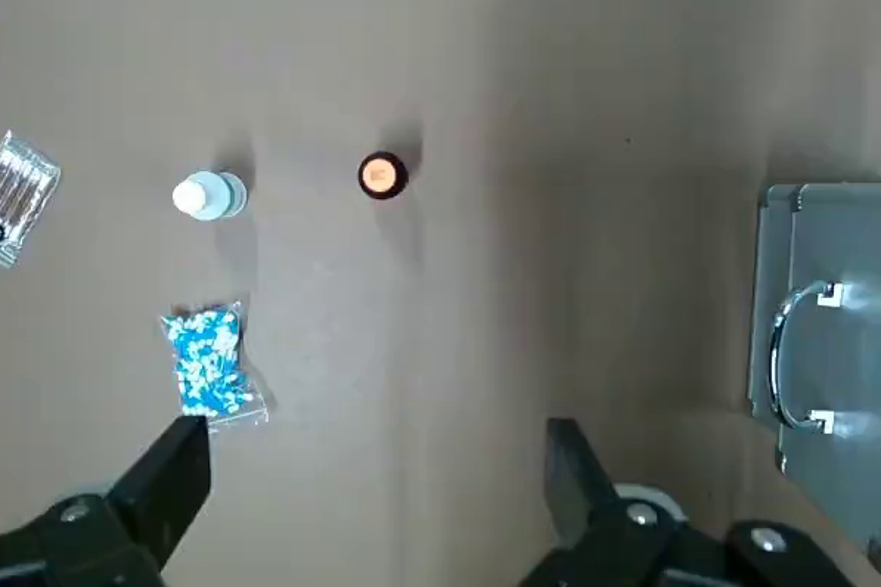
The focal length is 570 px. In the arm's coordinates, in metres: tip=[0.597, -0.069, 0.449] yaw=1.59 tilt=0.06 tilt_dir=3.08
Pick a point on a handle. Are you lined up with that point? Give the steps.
Handle: pixel (819, 421)
Where the gripper would land: (408, 258)
Gap right in the image ≈ 0.311 m
Gap up in the image ≈ -0.104 m
Image right, in the arm's axes = (cos(yaw), sin(yaw)) = (cos(1.59), sin(1.59)) = (-0.019, 1.000)
Image up, in the arm's axes = (-sin(yaw), cos(yaw)) = (-1.000, -0.019)
Move = gap right * image right + gap up * image up = 0.311 * (-0.019, 1.000) + (-0.104) * (-1.000, -0.019) = (0.098, 0.313) m
New position = tip + move = (0.597, -0.069) + (0.098, 0.313) = (0.695, 0.244) m
Distance to move = sqrt(0.098^2 + 0.313^2) = 0.328 m
Lined up (within 0.02 m)? 0.328 >= 0.02, so no
